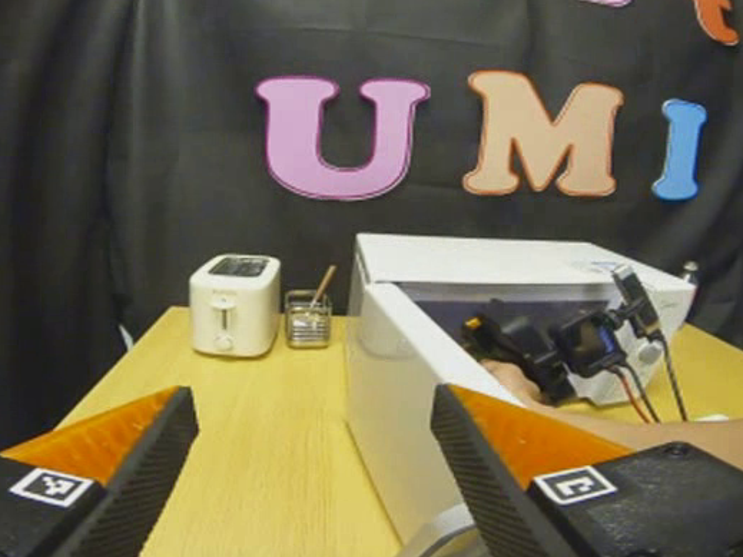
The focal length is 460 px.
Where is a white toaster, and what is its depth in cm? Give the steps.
Pixel: (236, 304)
Endpoints: (189, 306), (279, 306)
Span in pixels = 279 - 189 = 90 px
Physical span ≈ 13.4 cm
Distance = focal length · physical span / span in pixels = 460 · 13.4 / 90 = 68.5 cm
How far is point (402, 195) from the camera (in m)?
0.82
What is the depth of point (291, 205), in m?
0.84
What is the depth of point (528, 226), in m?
0.82
